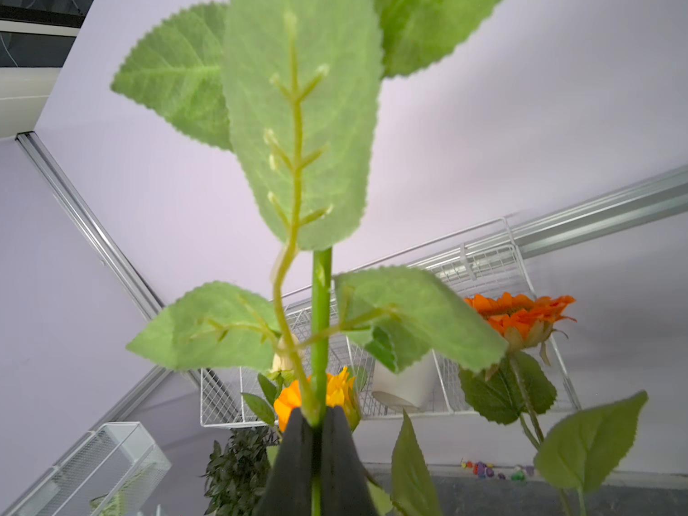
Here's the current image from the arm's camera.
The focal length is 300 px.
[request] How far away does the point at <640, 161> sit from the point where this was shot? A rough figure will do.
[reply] 33 centimeters from the camera.
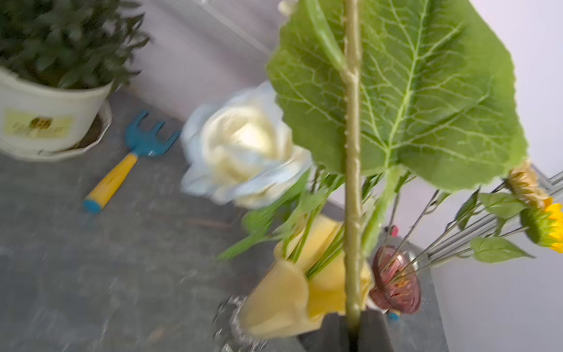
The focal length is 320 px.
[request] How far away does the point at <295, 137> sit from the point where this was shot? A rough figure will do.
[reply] 9 centimeters from the camera.
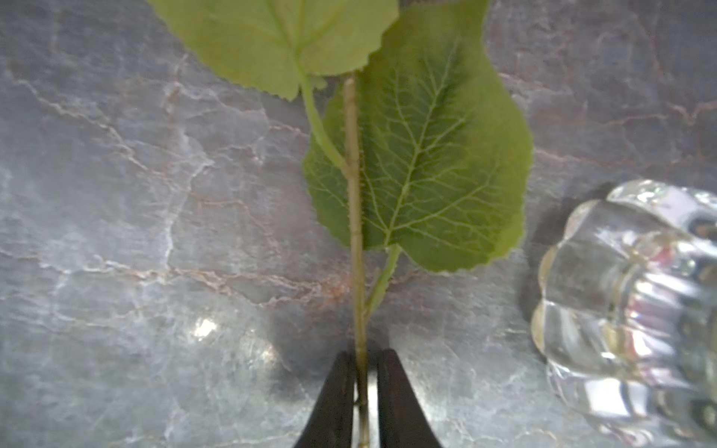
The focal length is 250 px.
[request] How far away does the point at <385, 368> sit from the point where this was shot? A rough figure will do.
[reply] 8 centimeters from the camera.
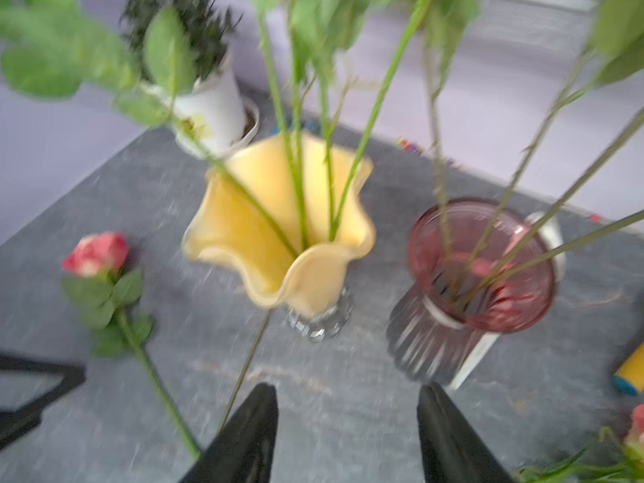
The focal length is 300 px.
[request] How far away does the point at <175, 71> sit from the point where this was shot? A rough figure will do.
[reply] 21 centimeters from the camera.
